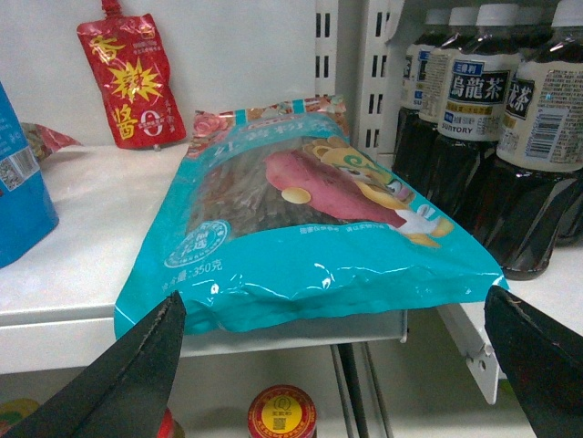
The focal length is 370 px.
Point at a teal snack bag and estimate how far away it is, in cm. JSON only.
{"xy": [301, 229], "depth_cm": 20.8}
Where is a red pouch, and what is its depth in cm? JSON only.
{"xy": [128, 82], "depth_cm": 43.7}
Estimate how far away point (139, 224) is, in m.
0.303
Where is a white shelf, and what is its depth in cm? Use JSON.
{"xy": [83, 237], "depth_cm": 28.7}
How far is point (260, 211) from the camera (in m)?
0.232
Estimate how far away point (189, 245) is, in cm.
22.4
